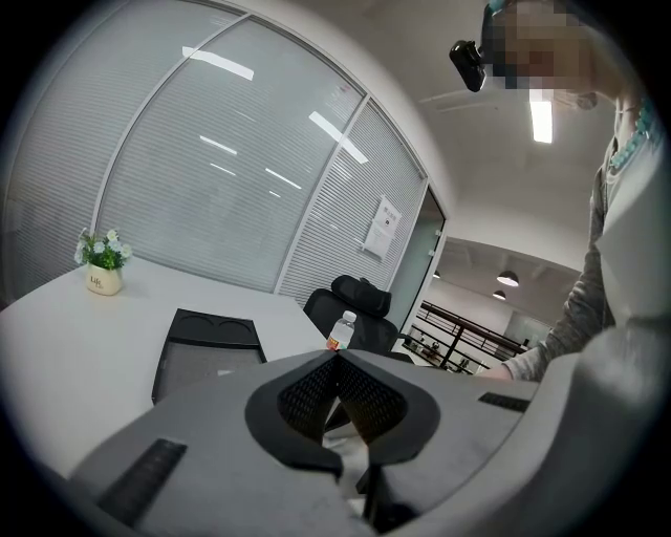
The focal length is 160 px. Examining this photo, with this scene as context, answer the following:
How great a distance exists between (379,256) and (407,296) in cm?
126.8

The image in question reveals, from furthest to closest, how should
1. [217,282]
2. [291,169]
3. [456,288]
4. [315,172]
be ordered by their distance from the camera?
[456,288] > [315,172] > [291,169] > [217,282]

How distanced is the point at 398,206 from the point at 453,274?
13.959ft

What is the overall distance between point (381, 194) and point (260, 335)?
1.319 m

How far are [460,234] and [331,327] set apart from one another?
100.07 inches

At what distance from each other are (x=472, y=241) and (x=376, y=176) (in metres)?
1.994

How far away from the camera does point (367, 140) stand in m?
1.028

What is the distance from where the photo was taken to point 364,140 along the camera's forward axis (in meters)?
1.012

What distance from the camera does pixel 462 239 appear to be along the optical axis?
2.101 m

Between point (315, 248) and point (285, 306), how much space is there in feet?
1.411

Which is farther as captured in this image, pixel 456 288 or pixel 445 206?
pixel 456 288

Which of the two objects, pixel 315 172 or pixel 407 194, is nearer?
pixel 315 172

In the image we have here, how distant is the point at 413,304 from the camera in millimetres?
2253

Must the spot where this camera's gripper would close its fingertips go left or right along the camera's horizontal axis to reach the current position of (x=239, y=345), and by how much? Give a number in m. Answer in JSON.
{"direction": "left", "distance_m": 0.220}

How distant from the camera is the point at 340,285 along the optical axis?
938mm

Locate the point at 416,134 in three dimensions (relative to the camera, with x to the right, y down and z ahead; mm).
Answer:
(882, -1474, 1312)

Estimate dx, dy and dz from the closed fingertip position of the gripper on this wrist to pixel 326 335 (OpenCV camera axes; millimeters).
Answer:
(-60, 310, 729)

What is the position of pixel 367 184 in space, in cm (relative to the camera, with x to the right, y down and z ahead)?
(24.6, -66.9, 114.1)

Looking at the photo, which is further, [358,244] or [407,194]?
[407,194]

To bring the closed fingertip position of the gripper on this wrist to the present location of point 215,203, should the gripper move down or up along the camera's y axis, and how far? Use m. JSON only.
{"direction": "up", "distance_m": 0.383}

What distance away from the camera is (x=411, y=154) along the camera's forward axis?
1338 mm

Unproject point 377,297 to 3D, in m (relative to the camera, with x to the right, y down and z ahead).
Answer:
(0.225, 0.150, 0.828)

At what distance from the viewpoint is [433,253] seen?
7.201 ft

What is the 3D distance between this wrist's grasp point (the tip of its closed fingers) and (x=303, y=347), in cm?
48.2

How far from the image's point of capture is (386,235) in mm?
1393

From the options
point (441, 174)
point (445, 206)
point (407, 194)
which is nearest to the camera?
point (407, 194)

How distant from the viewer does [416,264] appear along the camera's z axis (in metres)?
2.332
